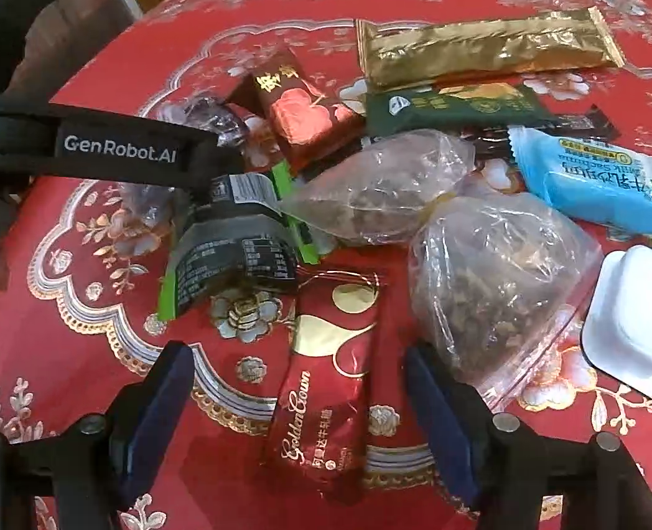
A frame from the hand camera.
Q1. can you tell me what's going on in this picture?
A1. a gripper is held over a red floral cloth scattered with wrapped snacks, clear plastic bags and a white plastic object.

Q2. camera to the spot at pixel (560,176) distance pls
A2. Approx. 12.4 centimeters.

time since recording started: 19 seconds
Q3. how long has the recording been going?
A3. 19 seconds

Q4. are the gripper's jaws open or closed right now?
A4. open

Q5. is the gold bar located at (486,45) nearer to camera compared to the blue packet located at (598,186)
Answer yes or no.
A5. No.

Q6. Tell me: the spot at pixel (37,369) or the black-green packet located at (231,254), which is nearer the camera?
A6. The black-green packet located at (231,254).

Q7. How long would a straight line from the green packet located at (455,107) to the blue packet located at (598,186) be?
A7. Approx. 7.3 centimeters.

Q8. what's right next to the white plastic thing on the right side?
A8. a clear plastic bag with brownish bits inside is right next to it.

